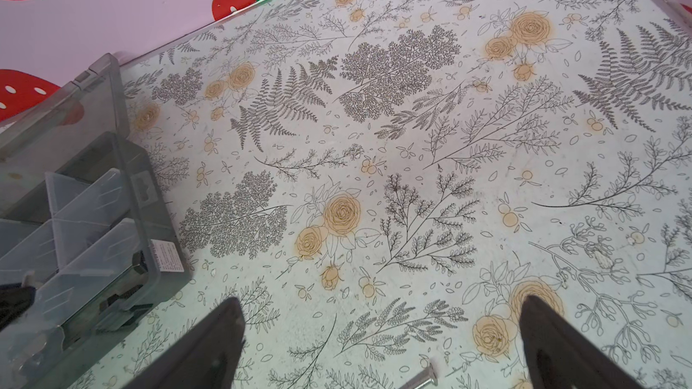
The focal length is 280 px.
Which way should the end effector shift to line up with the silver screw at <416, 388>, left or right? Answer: Right
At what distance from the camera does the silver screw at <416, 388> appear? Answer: 21.9 centimetres
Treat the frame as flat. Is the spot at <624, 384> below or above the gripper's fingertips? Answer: Below
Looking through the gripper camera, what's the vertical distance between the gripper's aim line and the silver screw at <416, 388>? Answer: Down: 16.1 centimetres
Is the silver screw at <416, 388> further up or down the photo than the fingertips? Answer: Down
